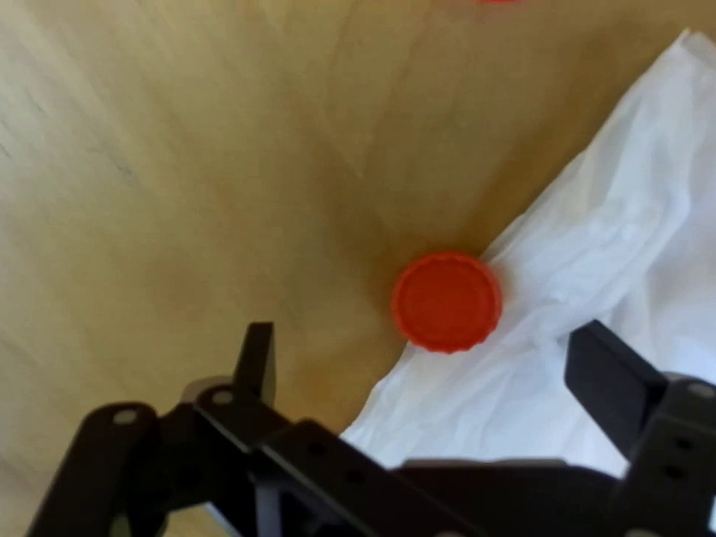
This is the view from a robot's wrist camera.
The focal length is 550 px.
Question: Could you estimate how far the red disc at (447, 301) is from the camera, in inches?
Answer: It's 6.4 in away.

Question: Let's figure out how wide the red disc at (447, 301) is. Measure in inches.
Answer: My estimate is 1.3 in.

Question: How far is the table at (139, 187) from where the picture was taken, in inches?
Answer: Roughly 6.0 in from the viewpoint.

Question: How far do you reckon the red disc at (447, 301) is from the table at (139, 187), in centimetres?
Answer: 9.4 cm

